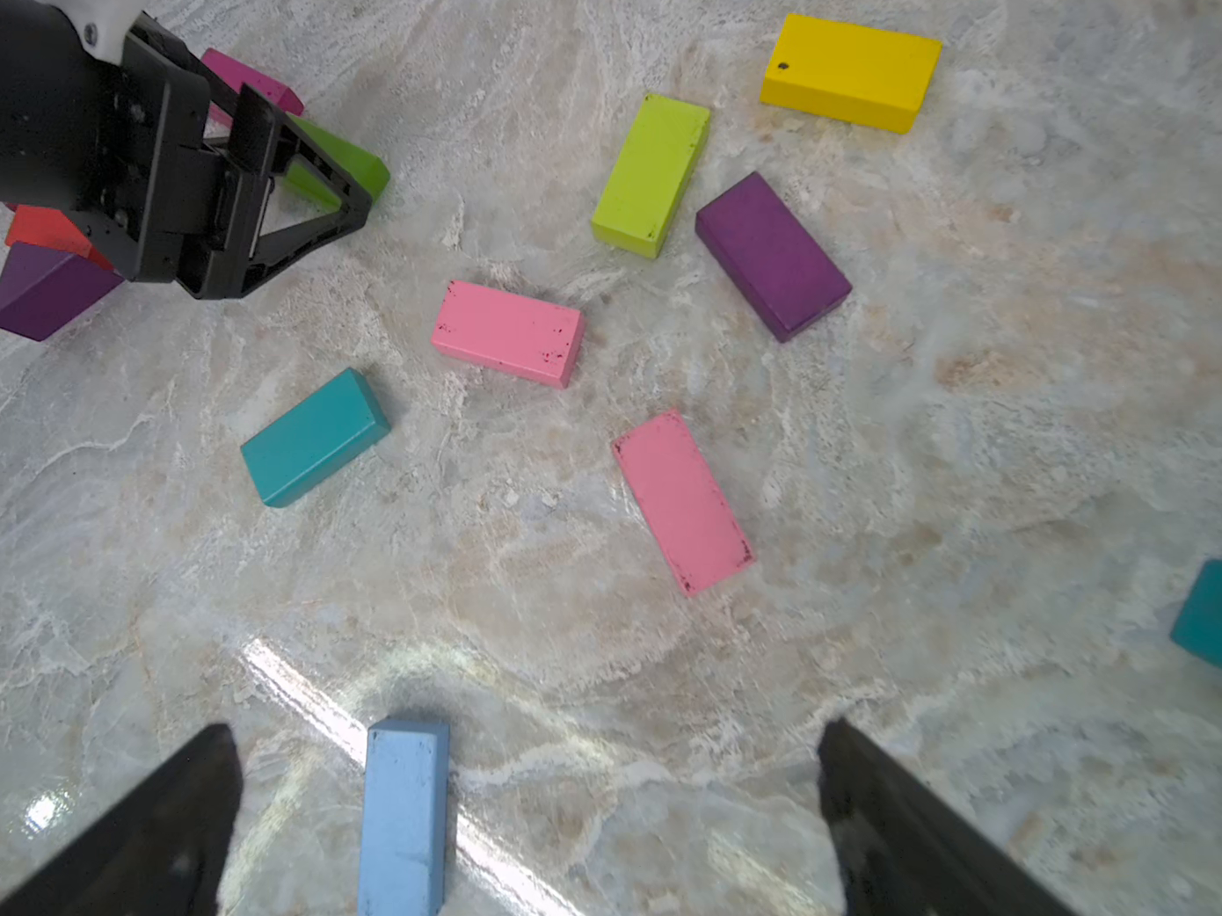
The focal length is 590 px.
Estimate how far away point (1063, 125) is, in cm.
23.2
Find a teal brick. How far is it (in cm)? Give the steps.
Position in the image: (338, 423)
Endpoints: (255, 483), (374, 395)
Span in the image = √((374 − 255)² + (483 − 395)²) = 148 px
Actual span ≈ 6.3 cm
Distance from the camera = focal length × actual span ÷ span in the image = 590 × 6.3 ÷ 148 = 25.1 cm
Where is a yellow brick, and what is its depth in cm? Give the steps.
Position in the image: (847, 71)
Endpoints: (773, 54), (925, 88)
Span in the image = √((925 − 773)² + (88 − 54)²) = 156 px
Actual span ≈ 6.0 cm
Distance from the camera = focal length × actual span ÷ span in the image = 590 × 6.0 ÷ 156 = 22.7 cm
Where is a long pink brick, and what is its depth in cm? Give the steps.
Position in the image: (683, 503)
Endpoints: (646, 520), (716, 484)
Span in the image = √((716 − 646)² + (520 − 484)²) = 79 px
Actual span ≈ 2.9 cm
Distance from the camera = focal length × actual span ÷ span in the image = 590 × 2.9 ÷ 79 = 21.7 cm
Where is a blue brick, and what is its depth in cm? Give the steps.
Position in the image: (402, 854)
Endpoints: (363, 822), (446, 826)
Span in the image = √((446 − 363)² + (826 − 822)²) = 83 px
Actual span ≈ 3.1 cm
Distance from the camera = focal length × actual span ÷ span in the image = 590 × 3.1 ÷ 83 = 22.0 cm
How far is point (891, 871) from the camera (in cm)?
7.8
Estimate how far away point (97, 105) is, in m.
0.18
